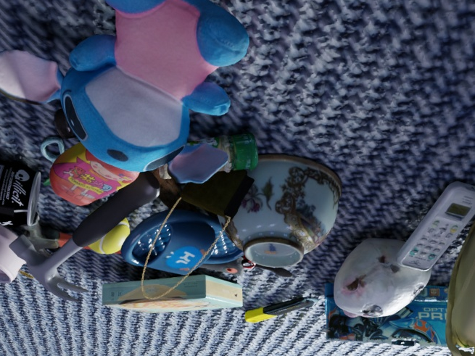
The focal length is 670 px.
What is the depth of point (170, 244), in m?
0.986
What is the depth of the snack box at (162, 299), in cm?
111.2
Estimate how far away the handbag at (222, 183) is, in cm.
76.4
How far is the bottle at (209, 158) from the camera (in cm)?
72.6
